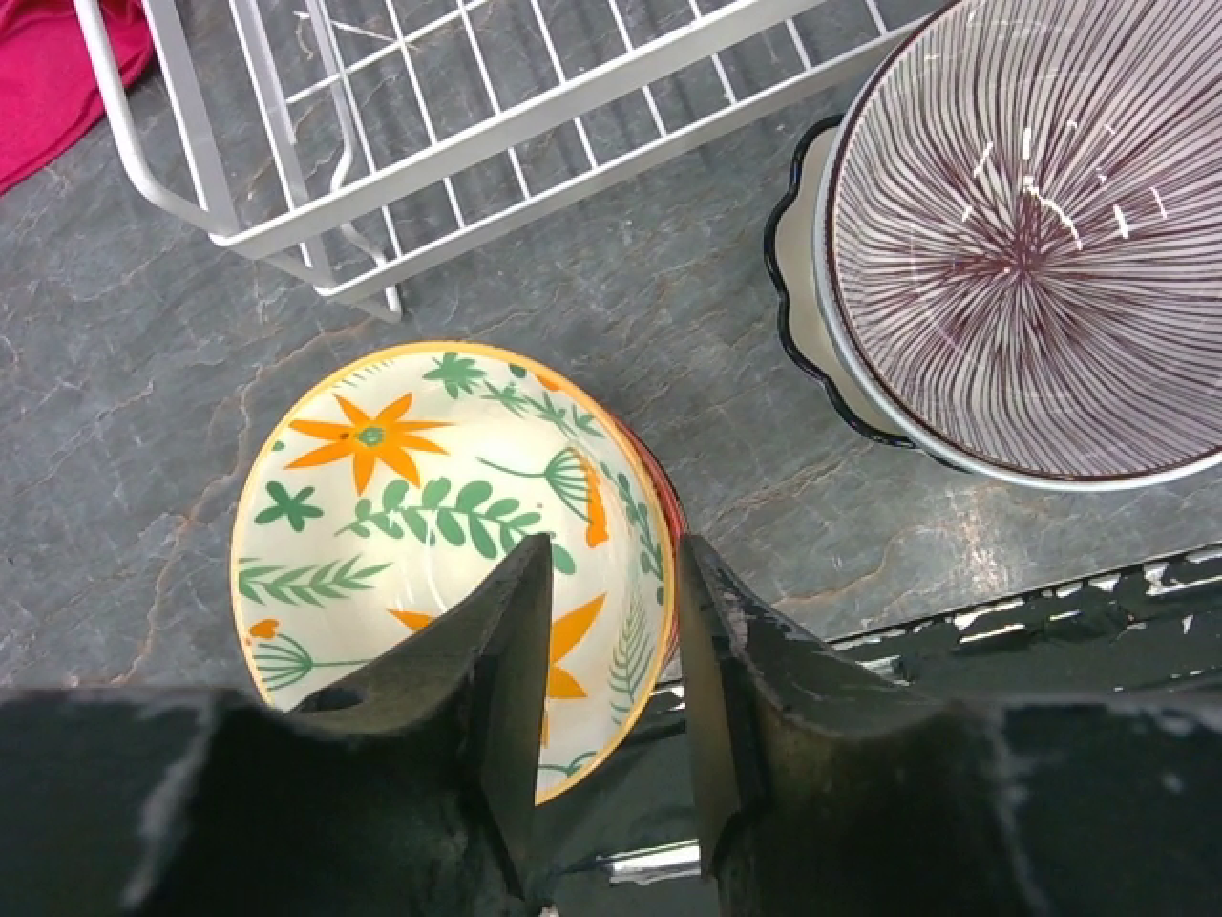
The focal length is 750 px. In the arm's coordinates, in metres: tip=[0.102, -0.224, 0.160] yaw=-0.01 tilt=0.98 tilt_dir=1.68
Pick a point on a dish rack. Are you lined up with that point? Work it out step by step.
Dish rack: pixel (358, 205)
Where the gripper would land if lowered vertically: (640, 547)
Error right in the picture ≈ -0.082 m
Error up in the picture ≈ 0.098 m
Picture right, in the arm's axes = (cos(yaw), sin(yaw)) = (cos(-0.01), sin(-0.01)) = (1.000, -0.010)
Picture up, in the arm's axes = (-sin(yaw), cos(yaw)) = (0.010, 1.000)
Move = error right × picture right + error up × picture up = -0.082 × (1.000, -0.010) + 0.098 × (0.010, 1.000) = (-0.081, 0.099) m
Target = tip + move = (0.102, -0.224) + (-0.081, 0.099) = (0.021, -0.125) m
Length of the move = √((-0.081)² + 0.099²) = 0.128 m
Lined up (within 0.02 m)? 0.128 ≥ 0.02, so no
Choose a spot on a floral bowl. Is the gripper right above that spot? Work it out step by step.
Floral bowl: pixel (434, 453)
Where the gripper would land if lowered vertically: (640, 547)
Error right in the picture ≈ -0.061 m
Error up in the picture ≈ 0.026 m
Picture right, in the arm's axes = (cos(yaw), sin(yaw)) = (cos(-0.01), sin(-0.01)) = (1.000, -0.010)
Picture up, in the arm's axes = (-sin(yaw), cos(yaw)) = (0.010, 1.000)
Move = error right × picture right + error up × picture up = -0.061 × (1.000, -0.010) + 0.026 × (0.010, 1.000) = (-0.061, 0.027) m
Target = tip + move = (0.102, -0.224) + (-0.061, 0.027) = (0.041, -0.197) m
Length of the move = √((-0.061)² + 0.027²) = 0.067 m
Lined up (within 0.02 m)? 0.067 ≥ 0.02, so no
